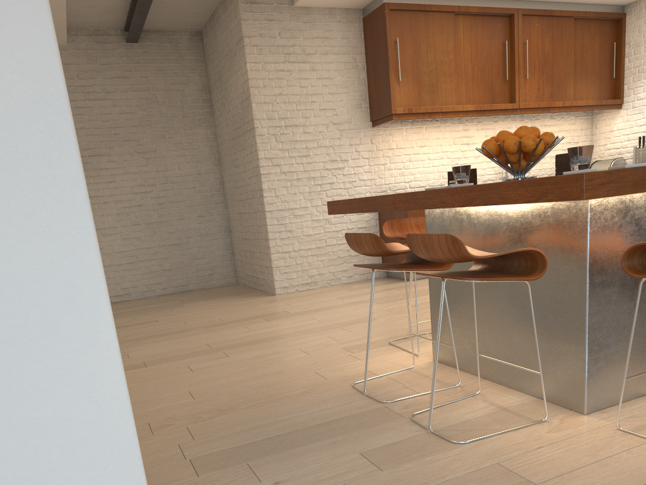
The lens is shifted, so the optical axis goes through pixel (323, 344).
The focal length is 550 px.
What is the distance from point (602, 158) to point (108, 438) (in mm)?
7763

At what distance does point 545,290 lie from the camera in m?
2.23

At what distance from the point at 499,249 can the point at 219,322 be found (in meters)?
2.94

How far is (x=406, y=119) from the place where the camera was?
6129 millimetres

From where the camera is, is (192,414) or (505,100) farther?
(505,100)

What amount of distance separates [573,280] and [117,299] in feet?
19.0

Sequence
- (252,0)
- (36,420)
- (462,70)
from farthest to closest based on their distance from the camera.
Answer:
(462,70) → (252,0) → (36,420)

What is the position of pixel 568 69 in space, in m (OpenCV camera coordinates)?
(2.87, -3.22, 6.43)

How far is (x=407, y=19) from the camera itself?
550 centimetres

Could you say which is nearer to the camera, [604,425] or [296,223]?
[604,425]

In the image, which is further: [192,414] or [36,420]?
[192,414]

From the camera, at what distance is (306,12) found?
5494mm

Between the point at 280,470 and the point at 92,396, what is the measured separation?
889mm

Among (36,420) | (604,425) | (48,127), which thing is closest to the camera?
(48,127)

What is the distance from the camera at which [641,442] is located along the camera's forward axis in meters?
1.90

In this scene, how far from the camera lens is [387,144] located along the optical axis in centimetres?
613

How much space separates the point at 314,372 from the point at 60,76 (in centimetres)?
217

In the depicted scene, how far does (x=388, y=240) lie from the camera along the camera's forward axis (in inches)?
242

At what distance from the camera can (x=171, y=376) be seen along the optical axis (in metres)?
3.33

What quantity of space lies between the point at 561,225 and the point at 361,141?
4.31m

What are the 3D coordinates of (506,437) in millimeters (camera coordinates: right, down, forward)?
(684, 345, 2045)

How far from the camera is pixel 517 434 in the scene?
2068 mm

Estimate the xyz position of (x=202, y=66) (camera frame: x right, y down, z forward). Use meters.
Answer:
(-1.46, -3.36, 6.64)
